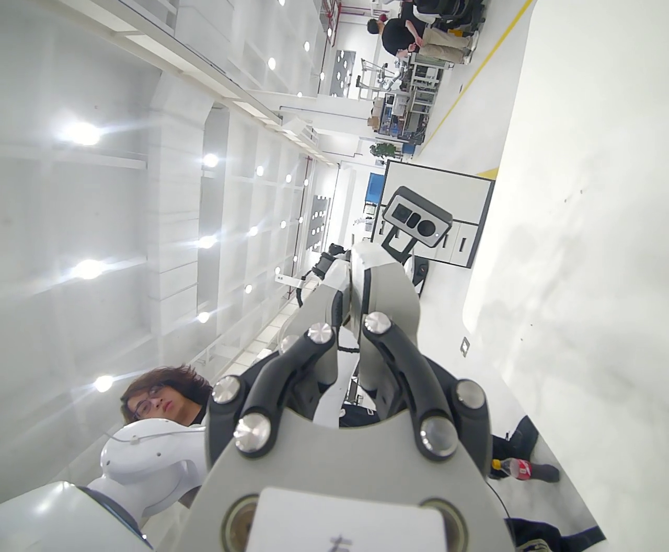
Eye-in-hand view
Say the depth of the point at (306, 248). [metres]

6.168

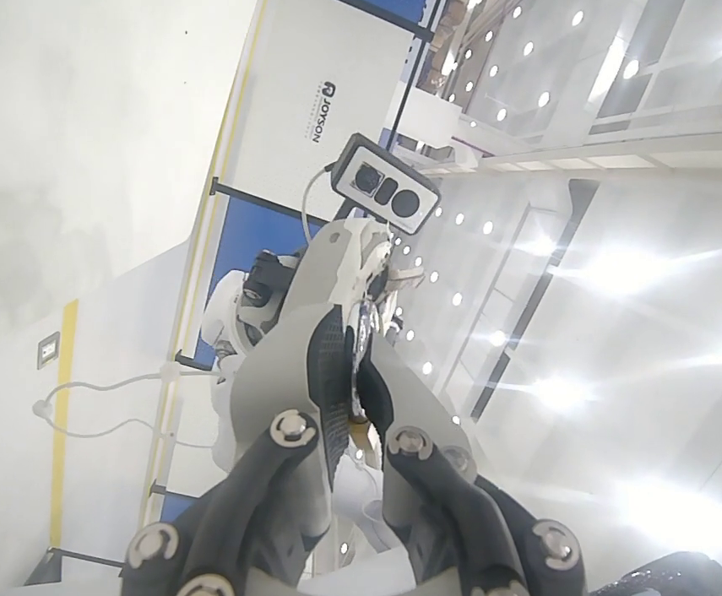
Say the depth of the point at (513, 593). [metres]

0.057

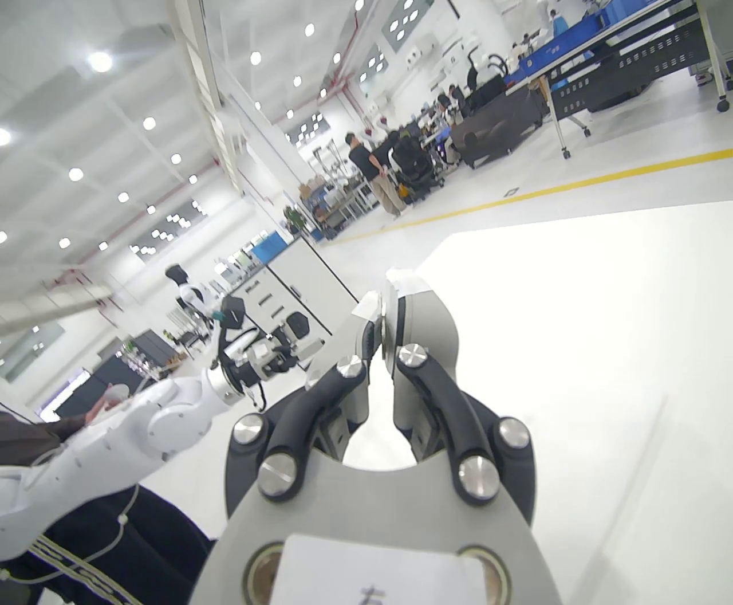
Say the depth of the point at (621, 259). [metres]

0.336

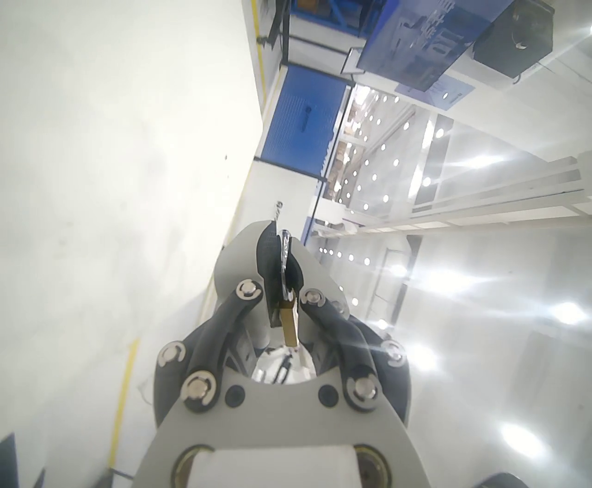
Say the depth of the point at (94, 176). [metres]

0.195

